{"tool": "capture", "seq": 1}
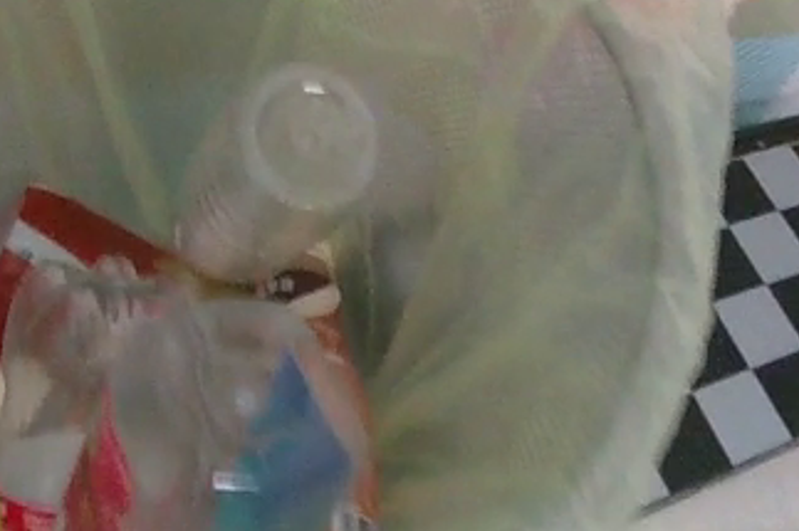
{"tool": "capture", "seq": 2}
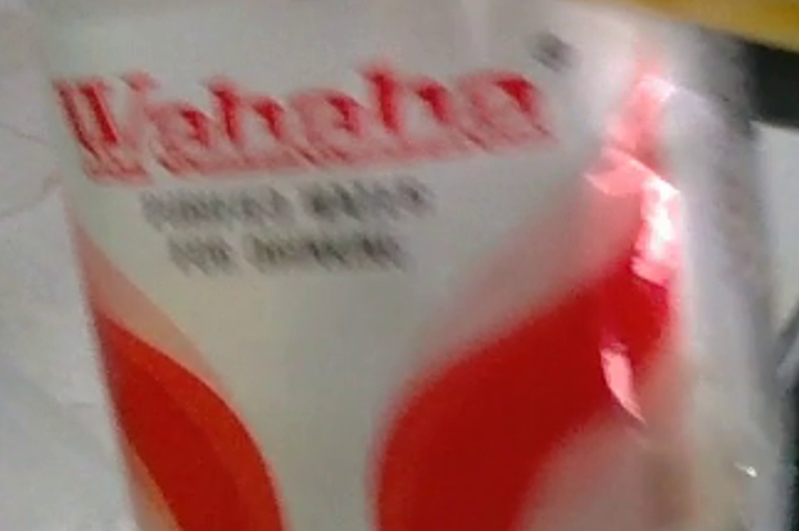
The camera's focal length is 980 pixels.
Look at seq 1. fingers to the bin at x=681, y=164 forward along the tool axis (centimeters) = 15
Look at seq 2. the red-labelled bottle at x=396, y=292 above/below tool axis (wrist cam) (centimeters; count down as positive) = -3
